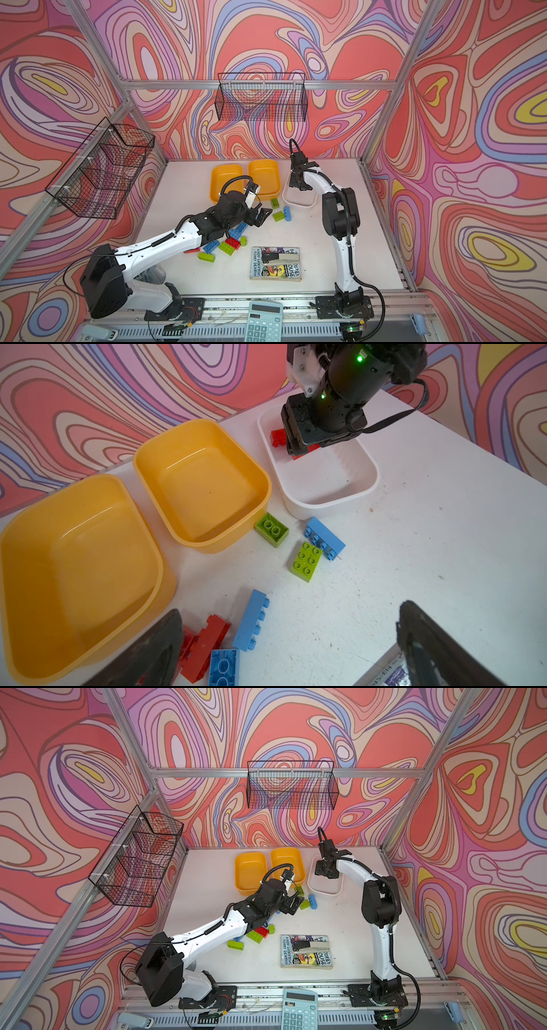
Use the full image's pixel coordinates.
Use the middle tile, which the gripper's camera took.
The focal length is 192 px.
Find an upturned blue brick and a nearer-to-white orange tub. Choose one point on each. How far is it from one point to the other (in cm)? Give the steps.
Upturned blue brick: at (223, 668), depth ≈ 22.8 cm
Nearer-to-white orange tub: at (207, 546), depth ≈ 25.7 cm
Offset in the image plane ≈ 13.4 cm
Depth offset = 25.7 - 22.8 = 2.9 cm
Total distance = √(offset in the image plane² + depth offset²) = √(13.4² + 2.9²) = 13.7 cm
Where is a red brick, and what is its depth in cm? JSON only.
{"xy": [204, 645], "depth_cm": 22.9}
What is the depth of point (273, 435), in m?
0.400
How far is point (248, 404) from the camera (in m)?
0.535
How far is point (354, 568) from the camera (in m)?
0.299
